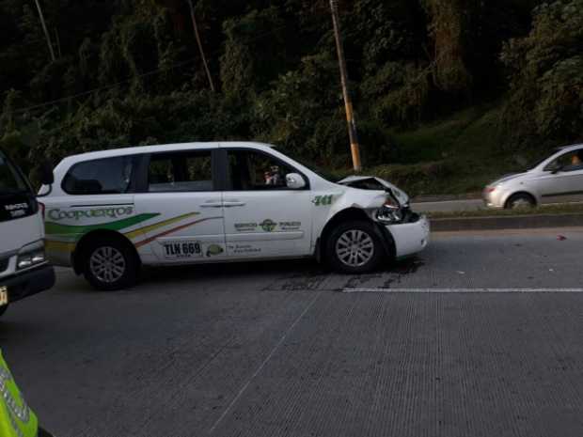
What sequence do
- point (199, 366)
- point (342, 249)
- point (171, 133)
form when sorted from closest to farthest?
point (199, 366) < point (342, 249) < point (171, 133)

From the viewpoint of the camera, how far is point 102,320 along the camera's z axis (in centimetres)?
686

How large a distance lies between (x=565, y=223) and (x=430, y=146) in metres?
17.2

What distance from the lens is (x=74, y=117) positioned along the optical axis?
119 ft

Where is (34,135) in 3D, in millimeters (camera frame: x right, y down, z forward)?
(-13201, -4248, 34031)

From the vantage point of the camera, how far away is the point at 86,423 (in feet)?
14.1

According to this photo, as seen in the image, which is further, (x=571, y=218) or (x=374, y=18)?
(x=374, y=18)

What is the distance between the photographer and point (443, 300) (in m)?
6.65

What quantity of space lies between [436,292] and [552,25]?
18.9 m

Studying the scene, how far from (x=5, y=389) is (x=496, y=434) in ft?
8.87

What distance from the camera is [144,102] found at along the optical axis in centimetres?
3338

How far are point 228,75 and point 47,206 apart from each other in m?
28.1

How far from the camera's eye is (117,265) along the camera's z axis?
8.27 metres

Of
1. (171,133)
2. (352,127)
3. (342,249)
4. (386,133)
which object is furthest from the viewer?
(171,133)

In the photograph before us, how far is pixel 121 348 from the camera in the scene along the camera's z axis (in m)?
5.83

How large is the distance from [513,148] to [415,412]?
74.0 feet

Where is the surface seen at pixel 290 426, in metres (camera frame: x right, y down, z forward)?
(-0.01, 1.27, 4.04)

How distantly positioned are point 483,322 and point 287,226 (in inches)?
114

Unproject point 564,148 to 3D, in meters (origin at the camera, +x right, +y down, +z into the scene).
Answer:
(5.82, -1.48, 14.13)

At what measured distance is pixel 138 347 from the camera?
19.1 ft

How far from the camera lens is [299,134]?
27891 millimetres

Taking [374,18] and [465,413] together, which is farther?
[374,18]

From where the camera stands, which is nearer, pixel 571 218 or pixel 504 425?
pixel 504 425
